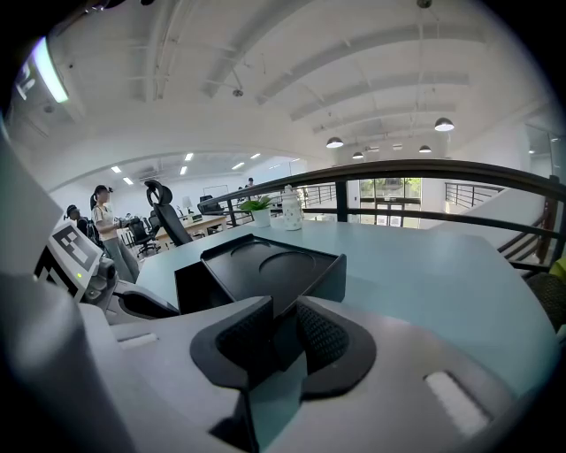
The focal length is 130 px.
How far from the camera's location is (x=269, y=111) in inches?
130.13

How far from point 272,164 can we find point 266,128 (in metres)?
2.076

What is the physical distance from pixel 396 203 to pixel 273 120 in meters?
5.745

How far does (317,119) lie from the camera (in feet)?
12.819

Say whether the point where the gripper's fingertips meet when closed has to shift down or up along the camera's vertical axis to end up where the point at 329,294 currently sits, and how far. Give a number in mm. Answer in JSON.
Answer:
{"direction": "down", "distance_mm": 25}

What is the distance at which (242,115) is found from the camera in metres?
2.820

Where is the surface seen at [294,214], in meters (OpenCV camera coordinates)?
(0.052, -0.063, 0.563)

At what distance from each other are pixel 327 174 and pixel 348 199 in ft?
0.585

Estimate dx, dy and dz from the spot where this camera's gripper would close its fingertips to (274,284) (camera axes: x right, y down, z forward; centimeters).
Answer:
(-0.3, 1.5, 5.0)

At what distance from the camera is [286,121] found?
12.525ft

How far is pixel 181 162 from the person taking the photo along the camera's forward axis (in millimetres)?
3866

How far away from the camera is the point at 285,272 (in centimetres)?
17.6

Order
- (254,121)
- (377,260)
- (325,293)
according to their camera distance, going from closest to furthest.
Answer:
(325,293)
(377,260)
(254,121)

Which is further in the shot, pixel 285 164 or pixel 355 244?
pixel 285 164

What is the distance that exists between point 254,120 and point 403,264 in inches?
172.10

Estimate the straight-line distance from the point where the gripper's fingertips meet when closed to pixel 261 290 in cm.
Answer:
5.0

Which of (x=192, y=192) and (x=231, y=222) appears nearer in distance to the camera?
(x=231, y=222)

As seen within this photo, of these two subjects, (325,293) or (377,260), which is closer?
(325,293)

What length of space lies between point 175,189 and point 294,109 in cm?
502.5

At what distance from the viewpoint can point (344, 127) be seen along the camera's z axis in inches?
161.94

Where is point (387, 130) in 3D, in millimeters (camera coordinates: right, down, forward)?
(4014, -3784, 3587)

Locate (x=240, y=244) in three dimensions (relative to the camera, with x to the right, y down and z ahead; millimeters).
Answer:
(-97, 36, 302)

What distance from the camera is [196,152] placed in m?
2.430

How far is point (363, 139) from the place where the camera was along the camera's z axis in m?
4.452

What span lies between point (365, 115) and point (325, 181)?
5.161 metres

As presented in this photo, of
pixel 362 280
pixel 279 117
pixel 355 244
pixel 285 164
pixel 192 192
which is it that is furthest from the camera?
pixel 285 164

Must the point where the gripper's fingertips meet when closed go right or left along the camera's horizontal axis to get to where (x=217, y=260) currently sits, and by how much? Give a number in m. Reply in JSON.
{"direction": "left", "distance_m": 0.117}
